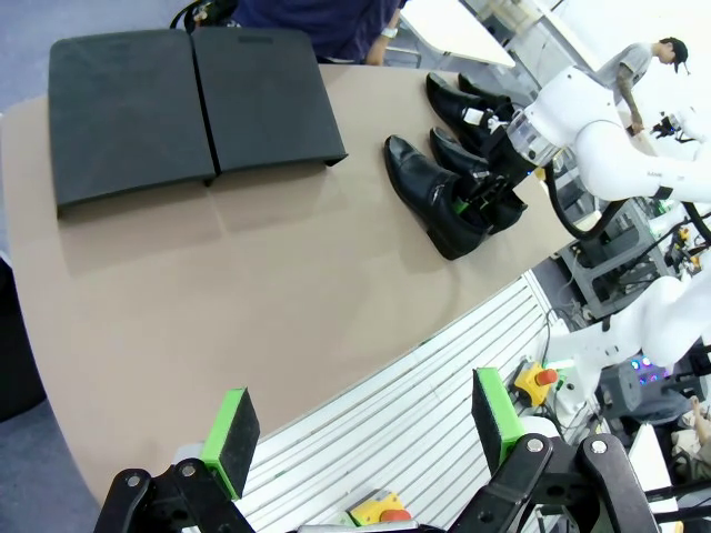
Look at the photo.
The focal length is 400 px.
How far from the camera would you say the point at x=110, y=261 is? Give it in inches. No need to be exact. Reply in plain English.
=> Roughly 17 inches.
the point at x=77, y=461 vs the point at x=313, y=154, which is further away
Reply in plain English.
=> That would be the point at x=313, y=154.
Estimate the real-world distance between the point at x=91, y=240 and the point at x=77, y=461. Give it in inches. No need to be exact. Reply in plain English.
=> About 11 inches.
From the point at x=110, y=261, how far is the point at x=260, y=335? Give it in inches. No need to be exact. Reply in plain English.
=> 9 inches or so.
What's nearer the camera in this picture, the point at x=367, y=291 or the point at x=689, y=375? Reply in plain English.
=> The point at x=367, y=291 is the nearer one.
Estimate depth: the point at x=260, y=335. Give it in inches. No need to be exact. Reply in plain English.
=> 20 inches or so.
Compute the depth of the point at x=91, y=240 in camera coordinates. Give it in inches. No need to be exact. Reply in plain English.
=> That's 17 inches.
